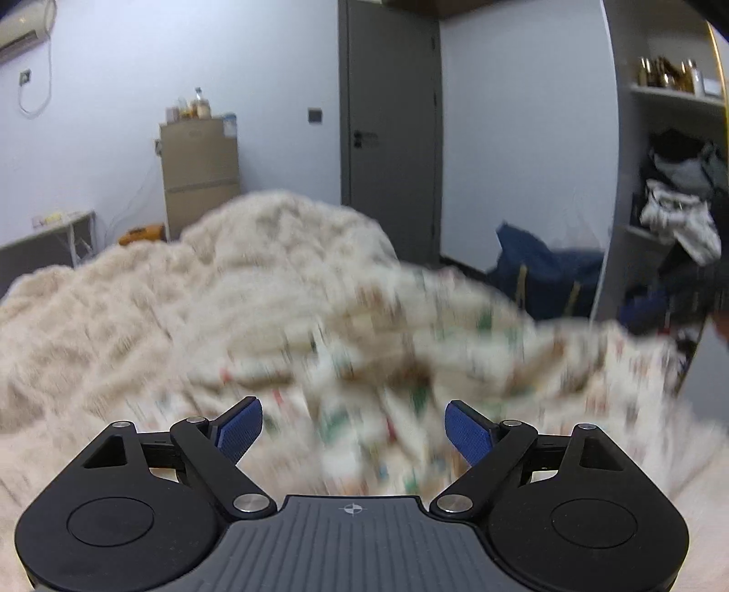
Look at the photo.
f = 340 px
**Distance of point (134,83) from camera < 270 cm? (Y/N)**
Y

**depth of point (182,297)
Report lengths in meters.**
0.618 m from the camera.

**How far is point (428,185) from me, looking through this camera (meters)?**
2.308 m.

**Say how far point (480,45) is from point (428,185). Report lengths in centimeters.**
Around 113.8 cm, point to point.

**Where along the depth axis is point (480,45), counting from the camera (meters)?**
That's 1.530 m.

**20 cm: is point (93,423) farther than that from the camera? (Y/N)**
Y

